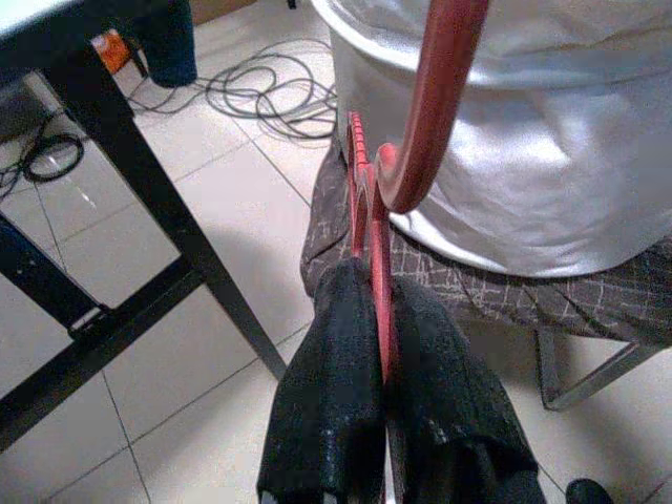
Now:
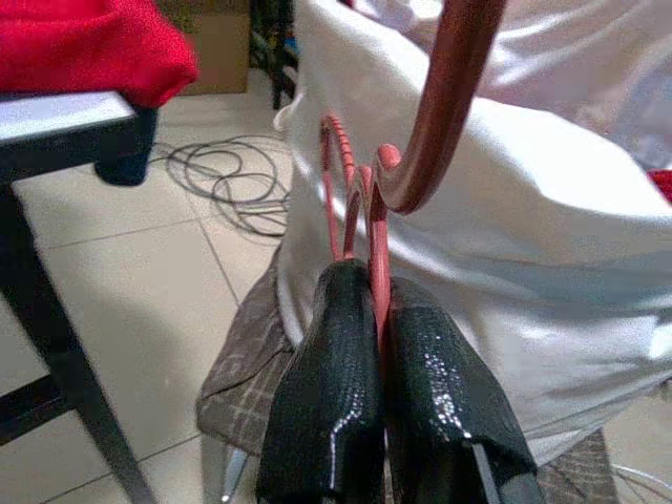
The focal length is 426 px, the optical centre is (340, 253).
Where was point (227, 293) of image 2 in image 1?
[296, 198]
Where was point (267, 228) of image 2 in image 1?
[317, 130]
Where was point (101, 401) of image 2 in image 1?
[224, 277]
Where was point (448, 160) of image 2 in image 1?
on the gripper
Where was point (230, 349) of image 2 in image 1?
[317, 219]
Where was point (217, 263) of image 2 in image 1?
[281, 175]
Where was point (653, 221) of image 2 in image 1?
out of view
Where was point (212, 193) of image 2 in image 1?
[257, 112]
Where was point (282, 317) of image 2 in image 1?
hidden
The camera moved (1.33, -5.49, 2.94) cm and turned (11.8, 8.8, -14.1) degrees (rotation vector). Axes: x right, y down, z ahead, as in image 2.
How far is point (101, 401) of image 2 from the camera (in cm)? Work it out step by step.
Same point in image 1: (224, 277)
Lens distortion: small
Corrected for the turn = (224, 277) rotated by (-11.8, -8.8, 14.1) degrees = (132, 330)
Shift in y = 330 - 401 = -71 px
Pixels from centre = 330 - 253 = 77 px
Depth = (focal length * move down - pixels from centre * move ahead) / shift = (426 * (-5.49) - 77 * 2.94) / (-71) = (-2338.74 - 226.38) / (-71) = -2565.12 / (-71) = 36.1 cm
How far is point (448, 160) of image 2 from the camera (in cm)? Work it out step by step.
Same point in image 1: it moves with the camera, so can't triangulate
Depth by eye: about 5.9 cm
